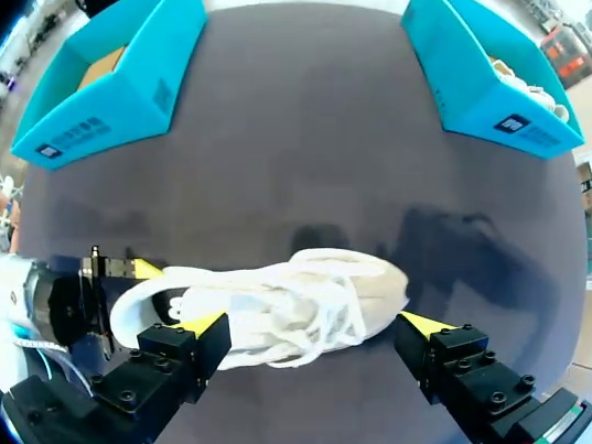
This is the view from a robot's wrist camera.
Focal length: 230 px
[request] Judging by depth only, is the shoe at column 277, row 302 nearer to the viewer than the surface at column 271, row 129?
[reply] yes
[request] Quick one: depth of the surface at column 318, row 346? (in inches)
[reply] 6 inches
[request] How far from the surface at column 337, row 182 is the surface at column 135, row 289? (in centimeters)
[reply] 25 centimeters
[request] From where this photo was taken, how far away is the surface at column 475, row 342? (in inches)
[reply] 2 inches
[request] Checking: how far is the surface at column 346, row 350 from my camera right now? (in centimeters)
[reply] 24 centimeters
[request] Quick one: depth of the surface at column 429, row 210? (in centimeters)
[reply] 27 centimeters
